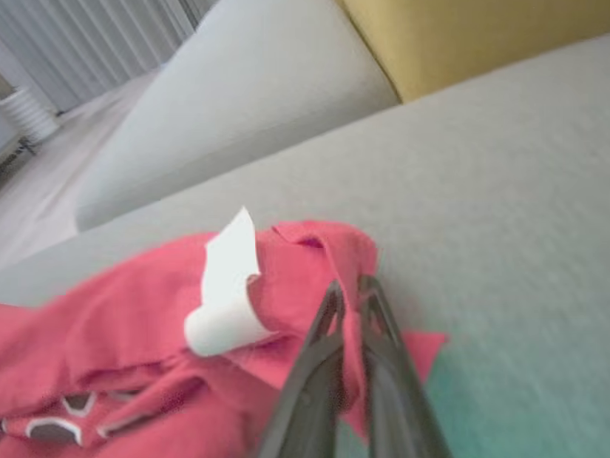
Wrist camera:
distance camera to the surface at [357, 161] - 28.6 cm.
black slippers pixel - No black slippers in view.
